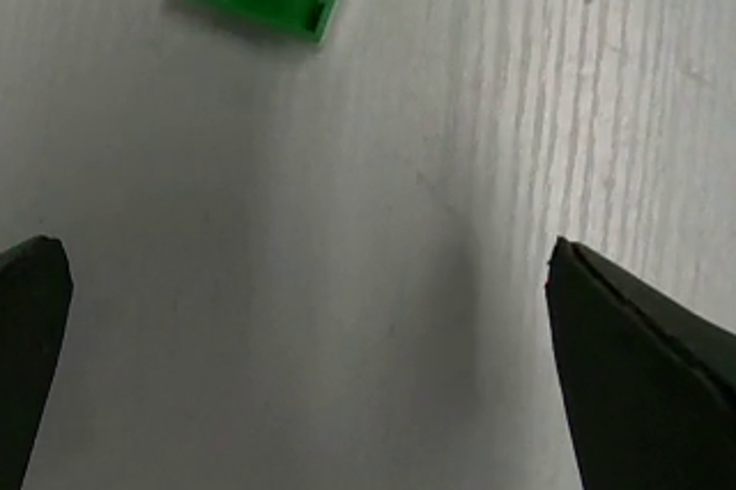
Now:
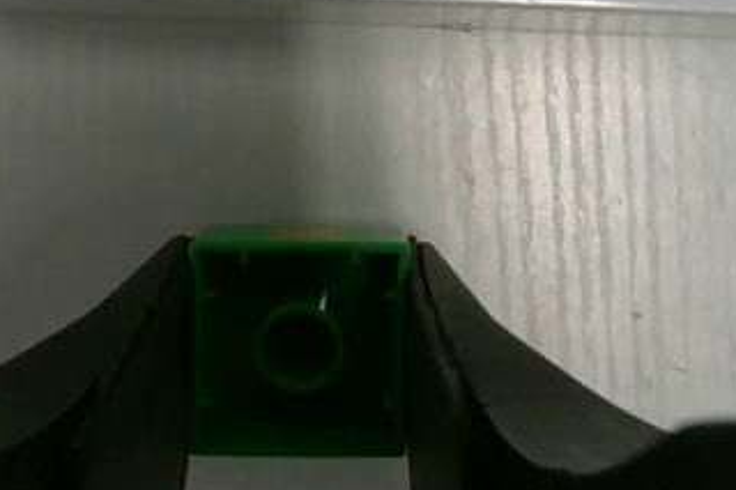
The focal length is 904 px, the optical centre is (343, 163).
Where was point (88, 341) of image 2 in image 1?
on the gripper
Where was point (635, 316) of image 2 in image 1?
out of view
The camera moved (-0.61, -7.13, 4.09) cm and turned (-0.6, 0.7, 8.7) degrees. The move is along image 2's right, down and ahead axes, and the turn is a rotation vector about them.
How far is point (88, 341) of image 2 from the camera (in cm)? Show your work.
Match in image 1: it moves with the camera, so can't triangulate
Depth ≈ 9.9 cm
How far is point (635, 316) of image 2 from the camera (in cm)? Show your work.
Match in image 1: out of view, so can't triangulate
Depth ≈ 15.1 cm
